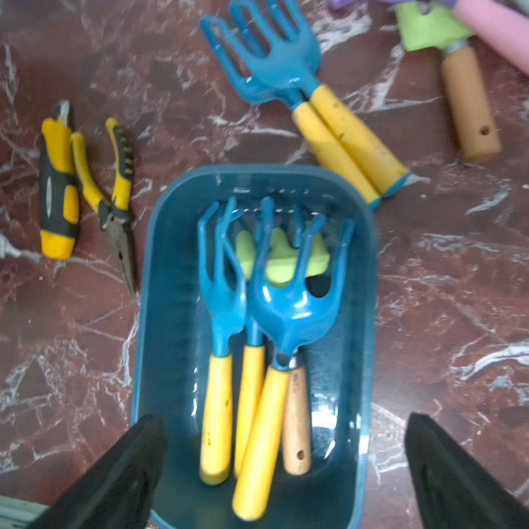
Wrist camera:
Relative to the end effector, the wooden handle at (462, 74) falls on the right.
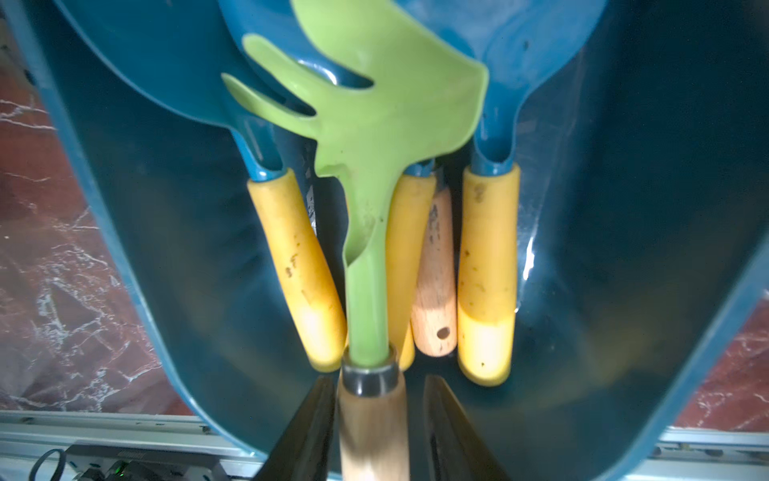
Relative to the end effector, the wooden handle at (433, 309) falls on the right.
